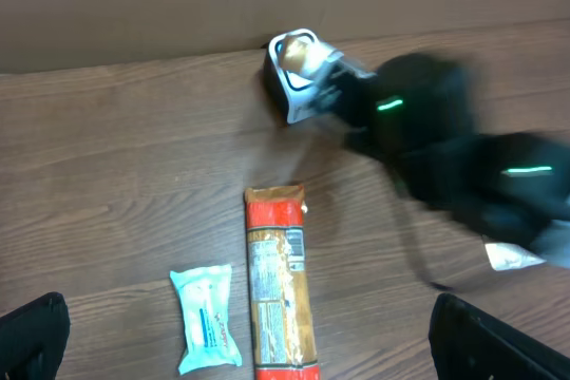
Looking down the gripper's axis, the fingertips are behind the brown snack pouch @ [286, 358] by 22.6cm.
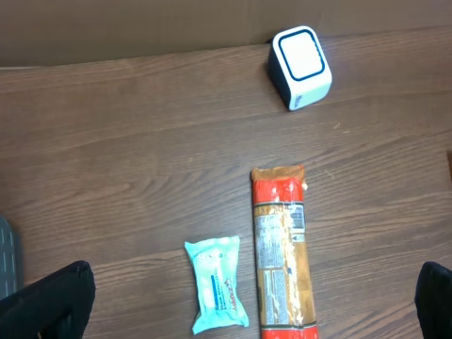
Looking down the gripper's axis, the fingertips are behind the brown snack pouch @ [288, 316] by 22.8cm.
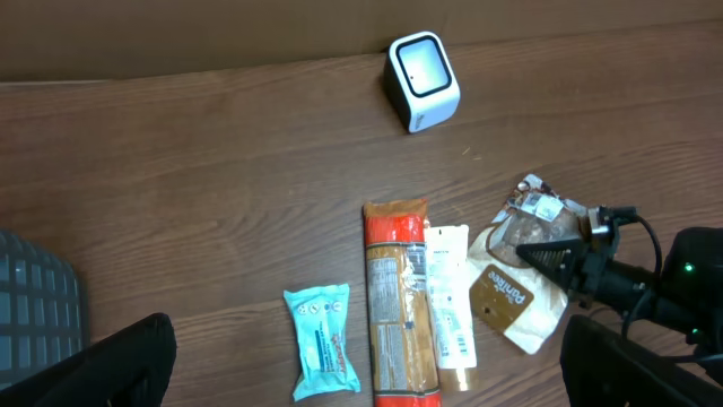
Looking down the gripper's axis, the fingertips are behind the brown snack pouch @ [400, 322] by 27.5cm.
